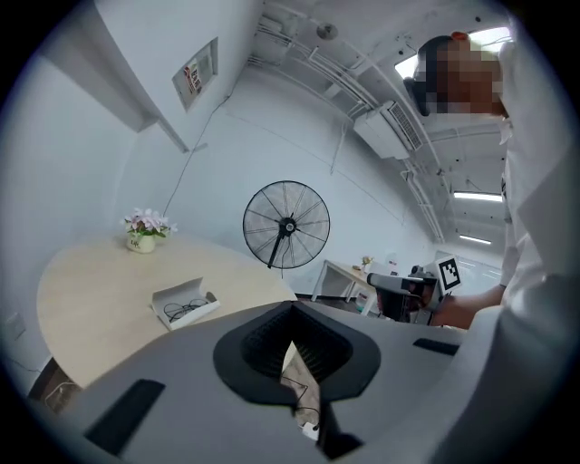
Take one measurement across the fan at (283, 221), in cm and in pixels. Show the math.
Actual span: about 77.4 cm
Opposite edges: (256, 194), (316, 255)
Apparent span = sqrt((316 - 256)^2 + (255 - 194)^2) = 86 px
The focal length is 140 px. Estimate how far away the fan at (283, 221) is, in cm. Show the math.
Depth = focal length * actual span / apparent span = 140 * 77.4 / 86 = 126.0 cm
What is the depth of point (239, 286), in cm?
52.6
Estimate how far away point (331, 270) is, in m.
2.214
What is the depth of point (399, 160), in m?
2.251
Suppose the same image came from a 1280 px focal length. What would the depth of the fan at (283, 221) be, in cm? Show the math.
Depth = focal length * actual span / apparent span = 1280 * 77.4 / 86 = 1152.0 cm
